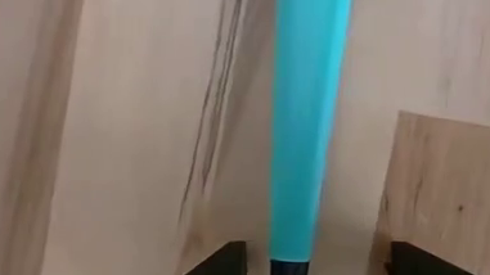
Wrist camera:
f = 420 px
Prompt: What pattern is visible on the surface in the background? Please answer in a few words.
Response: Wood grain with dark streaks

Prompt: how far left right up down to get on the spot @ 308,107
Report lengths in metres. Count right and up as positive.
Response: [-0.005, 0.039]

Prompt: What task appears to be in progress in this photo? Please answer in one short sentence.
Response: The robot appears to be positioning itself to grasp a long teal object with a black end.

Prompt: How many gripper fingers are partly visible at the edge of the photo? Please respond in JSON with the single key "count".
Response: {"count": 2}

